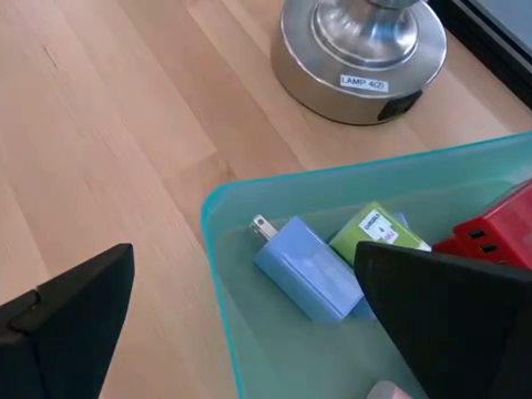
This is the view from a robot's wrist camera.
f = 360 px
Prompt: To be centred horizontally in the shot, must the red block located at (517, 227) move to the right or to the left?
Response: left

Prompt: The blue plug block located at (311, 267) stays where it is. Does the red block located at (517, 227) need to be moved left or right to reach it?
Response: left

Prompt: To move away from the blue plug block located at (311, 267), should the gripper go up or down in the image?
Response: up

